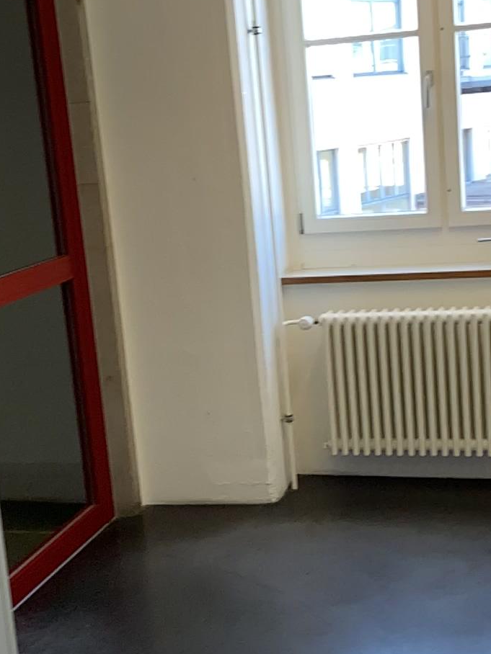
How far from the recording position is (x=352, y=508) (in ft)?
14.8

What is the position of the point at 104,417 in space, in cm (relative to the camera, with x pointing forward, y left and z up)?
(465, 56, -36)

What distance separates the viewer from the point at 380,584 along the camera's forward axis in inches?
149

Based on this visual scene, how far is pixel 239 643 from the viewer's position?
3.46m

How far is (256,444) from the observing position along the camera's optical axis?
4.63m

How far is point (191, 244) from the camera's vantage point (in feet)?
14.8

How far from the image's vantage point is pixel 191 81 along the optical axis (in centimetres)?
437

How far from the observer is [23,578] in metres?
4.06

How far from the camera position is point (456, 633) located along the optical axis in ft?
11.1

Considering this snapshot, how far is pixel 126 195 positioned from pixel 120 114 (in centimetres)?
31

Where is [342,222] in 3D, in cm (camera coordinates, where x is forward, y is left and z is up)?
(492, -42, 45)

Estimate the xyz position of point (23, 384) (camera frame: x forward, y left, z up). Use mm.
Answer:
(4711, 899, -234)

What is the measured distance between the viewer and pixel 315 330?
474 cm
